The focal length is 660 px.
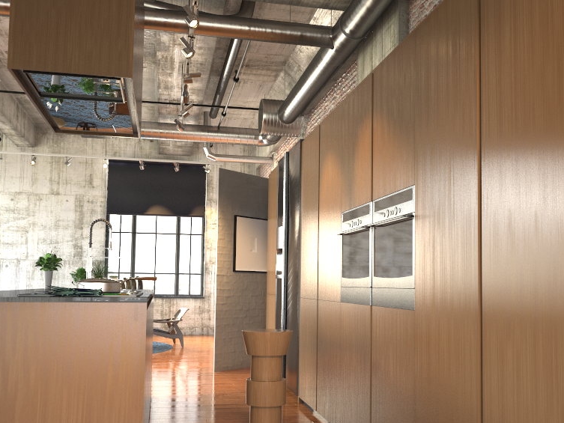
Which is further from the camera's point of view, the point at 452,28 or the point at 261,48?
the point at 261,48

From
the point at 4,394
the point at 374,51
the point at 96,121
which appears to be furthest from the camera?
the point at 374,51

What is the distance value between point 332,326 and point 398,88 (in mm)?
2439

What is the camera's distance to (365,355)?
5.04 meters

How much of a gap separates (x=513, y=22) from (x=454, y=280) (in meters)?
1.35

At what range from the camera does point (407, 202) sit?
429 cm

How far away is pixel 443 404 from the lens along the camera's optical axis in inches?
143

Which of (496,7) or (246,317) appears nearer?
(496,7)

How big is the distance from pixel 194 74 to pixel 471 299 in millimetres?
5177

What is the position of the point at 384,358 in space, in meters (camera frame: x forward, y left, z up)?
(4.61, -0.72, -1.04)

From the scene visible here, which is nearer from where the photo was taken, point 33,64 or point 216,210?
point 33,64

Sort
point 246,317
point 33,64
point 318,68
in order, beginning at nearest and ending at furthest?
point 33,64, point 318,68, point 246,317

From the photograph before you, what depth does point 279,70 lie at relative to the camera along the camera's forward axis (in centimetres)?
1233

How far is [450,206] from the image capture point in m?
3.64

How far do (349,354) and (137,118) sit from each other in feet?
8.31

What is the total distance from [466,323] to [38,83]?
2846mm

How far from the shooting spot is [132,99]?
432 centimetres

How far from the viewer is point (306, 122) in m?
11.9

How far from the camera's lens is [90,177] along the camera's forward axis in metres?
17.2

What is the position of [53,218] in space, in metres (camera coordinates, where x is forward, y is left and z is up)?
(16.93, 5.69, -0.18)

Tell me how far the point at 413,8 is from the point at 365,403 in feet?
13.5

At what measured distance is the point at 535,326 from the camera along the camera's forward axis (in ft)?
9.00

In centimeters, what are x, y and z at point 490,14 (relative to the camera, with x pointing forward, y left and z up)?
(327, -103, 97)
